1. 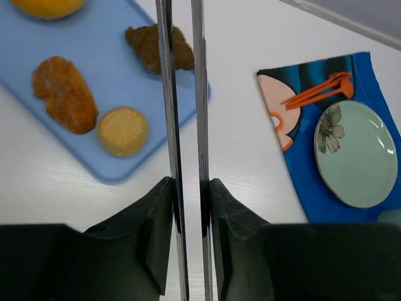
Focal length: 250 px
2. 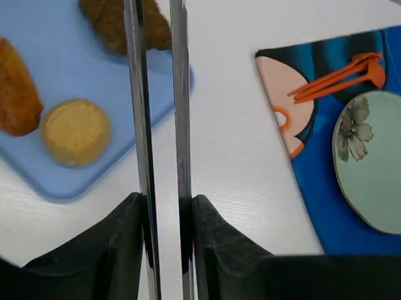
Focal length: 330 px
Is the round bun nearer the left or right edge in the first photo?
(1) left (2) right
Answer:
1
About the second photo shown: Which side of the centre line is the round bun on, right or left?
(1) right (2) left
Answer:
2
